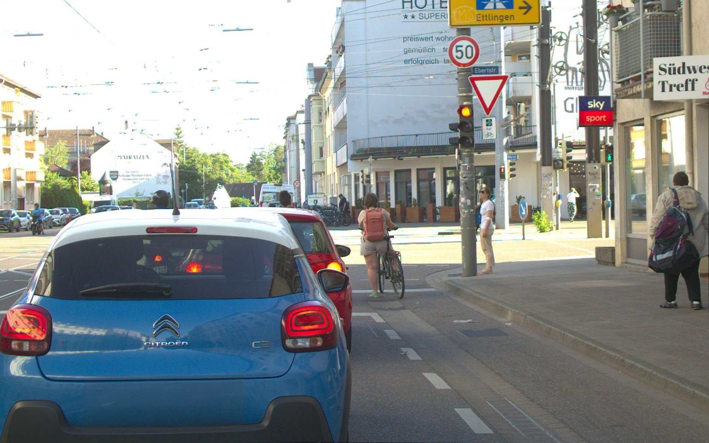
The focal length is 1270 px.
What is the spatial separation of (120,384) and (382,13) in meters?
69.4

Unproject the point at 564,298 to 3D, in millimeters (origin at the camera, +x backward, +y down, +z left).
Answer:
(-17292, 1099, -2905)

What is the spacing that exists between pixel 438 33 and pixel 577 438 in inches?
2638

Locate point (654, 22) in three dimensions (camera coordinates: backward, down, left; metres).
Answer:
(-19.15, -2.92, -4.57)

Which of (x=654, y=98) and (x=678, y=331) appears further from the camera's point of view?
(x=654, y=98)

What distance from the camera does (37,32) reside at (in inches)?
2682

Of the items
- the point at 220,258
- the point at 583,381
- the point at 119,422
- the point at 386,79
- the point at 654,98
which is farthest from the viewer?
the point at 386,79

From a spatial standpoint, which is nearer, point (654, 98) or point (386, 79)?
point (654, 98)

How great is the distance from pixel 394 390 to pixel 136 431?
503cm

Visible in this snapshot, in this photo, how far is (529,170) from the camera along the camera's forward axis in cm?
6751

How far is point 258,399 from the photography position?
5555mm

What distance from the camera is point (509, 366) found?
11.8 metres

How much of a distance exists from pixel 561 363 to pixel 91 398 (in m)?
6.99

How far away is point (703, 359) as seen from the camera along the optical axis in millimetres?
10682

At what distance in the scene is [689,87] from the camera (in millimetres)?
17665

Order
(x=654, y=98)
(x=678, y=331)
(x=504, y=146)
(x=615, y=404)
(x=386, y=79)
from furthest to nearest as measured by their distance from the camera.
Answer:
1. (x=386, y=79)
2. (x=504, y=146)
3. (x=654, y=98)
4. (x=678, y=331)
5. (x=615, y=404)

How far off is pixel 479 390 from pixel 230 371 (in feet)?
16.9

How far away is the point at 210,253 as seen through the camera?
5865 millimetres

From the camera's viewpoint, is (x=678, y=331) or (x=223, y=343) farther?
(x=678, y=331)

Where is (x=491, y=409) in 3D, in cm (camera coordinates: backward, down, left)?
(-944, 143, -104)

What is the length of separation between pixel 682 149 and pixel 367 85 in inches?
2112

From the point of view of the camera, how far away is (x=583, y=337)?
41.7 ft

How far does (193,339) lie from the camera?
558cm
